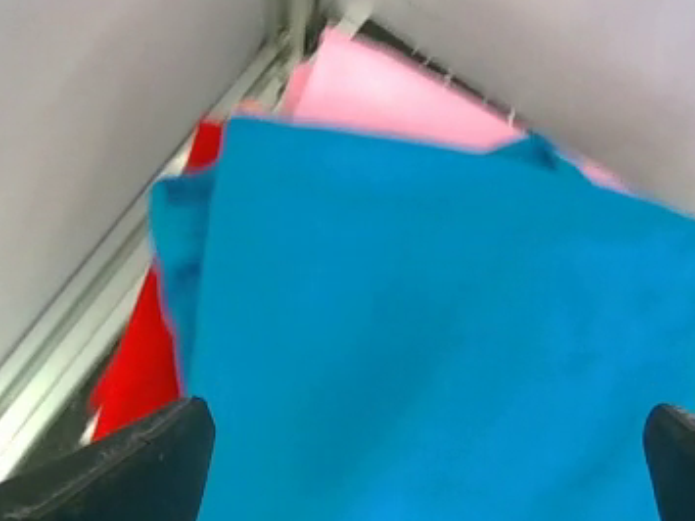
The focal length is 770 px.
The depth of the blue cloth seen at 431,337 is 27.9 centimeters.
